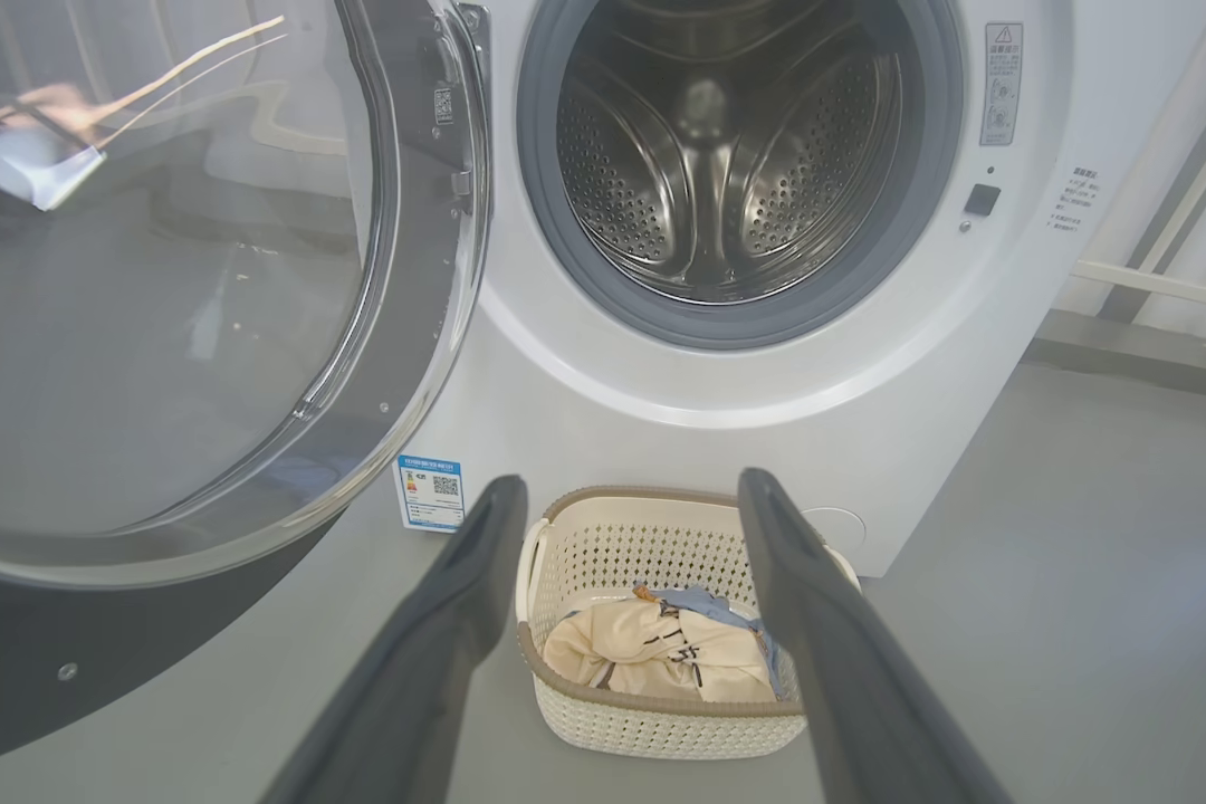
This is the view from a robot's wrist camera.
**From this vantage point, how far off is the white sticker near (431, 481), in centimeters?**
56.4 centimeters

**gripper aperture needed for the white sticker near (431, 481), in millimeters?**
64 millimeters

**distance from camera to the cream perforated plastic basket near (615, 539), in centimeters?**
58.1 centimeters

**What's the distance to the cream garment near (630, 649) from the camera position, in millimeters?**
472 millimeters

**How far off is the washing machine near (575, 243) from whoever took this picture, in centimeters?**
46.1 centimeters

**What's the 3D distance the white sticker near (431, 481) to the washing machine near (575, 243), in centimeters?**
28.9 centimeters

